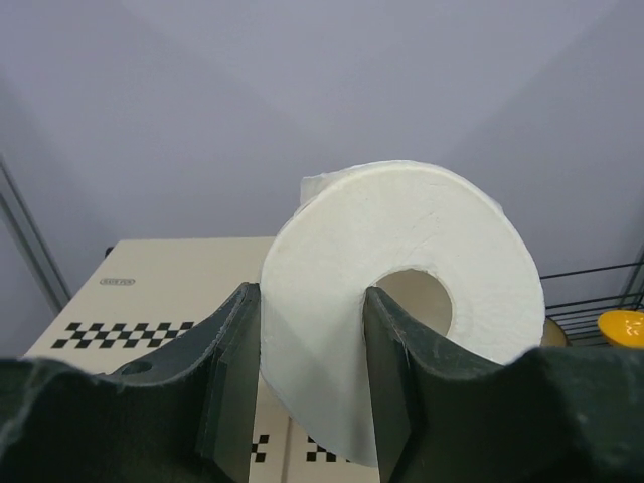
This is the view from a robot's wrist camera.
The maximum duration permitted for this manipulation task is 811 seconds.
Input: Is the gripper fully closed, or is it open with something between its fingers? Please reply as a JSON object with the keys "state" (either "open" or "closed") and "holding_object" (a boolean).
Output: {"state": "open", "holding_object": true}
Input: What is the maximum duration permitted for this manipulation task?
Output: The maximum permitted duration is 811 seconds.
Input: Depth reading at point (605, 99)?
Output: Around 66.1 cm.
Input: Point (359, 137) is how far from the camera?
Output: The camera is 64.4 cm from point (359, 137).
Input: Which is the closer of the two, point (343, 35) or the bare white roll at (453, 231)?
Output: The bare white roll at (453, 231).
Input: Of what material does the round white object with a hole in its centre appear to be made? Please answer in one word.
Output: Paper
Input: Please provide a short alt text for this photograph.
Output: A robotic gripper holds a white roll in front of a pale wall and a surface with checkered strips.
